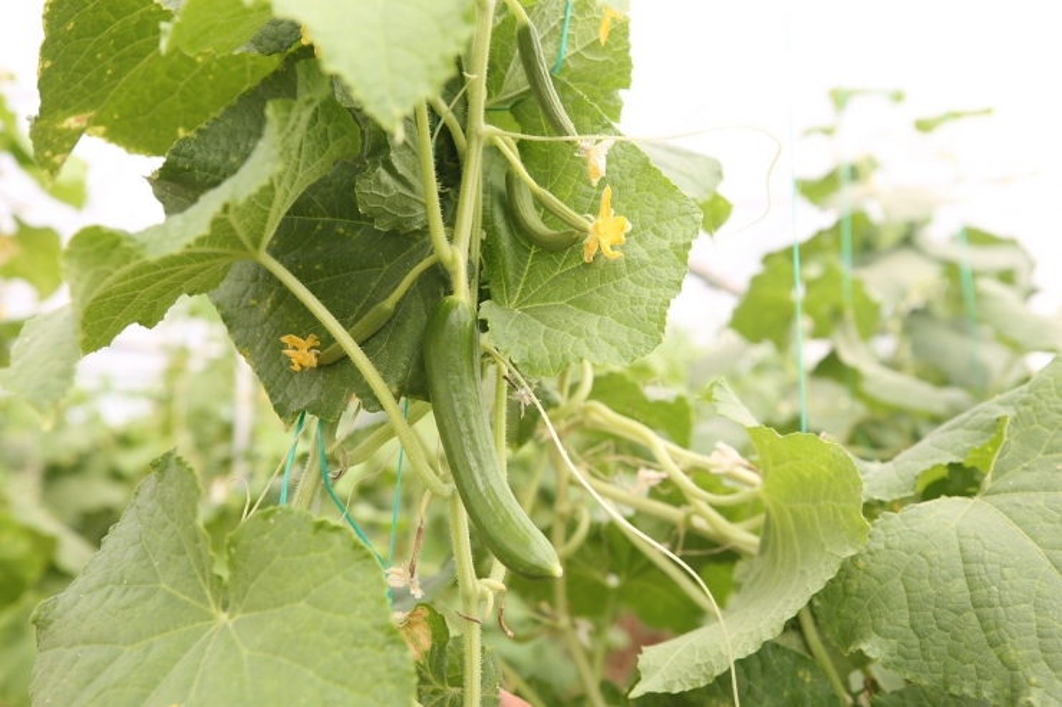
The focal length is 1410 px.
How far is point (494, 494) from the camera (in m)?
0.75
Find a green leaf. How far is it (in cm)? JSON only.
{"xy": [567, 286], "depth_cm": 85.6}
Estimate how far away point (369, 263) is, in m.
0.89
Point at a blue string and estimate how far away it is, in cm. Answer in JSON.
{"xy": [396, 498], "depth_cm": 91.6}
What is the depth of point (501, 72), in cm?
89.2
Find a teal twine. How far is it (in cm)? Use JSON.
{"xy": [797, 248], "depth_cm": 106.4}
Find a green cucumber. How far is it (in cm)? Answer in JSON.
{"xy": [478, 443], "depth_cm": 76.4}
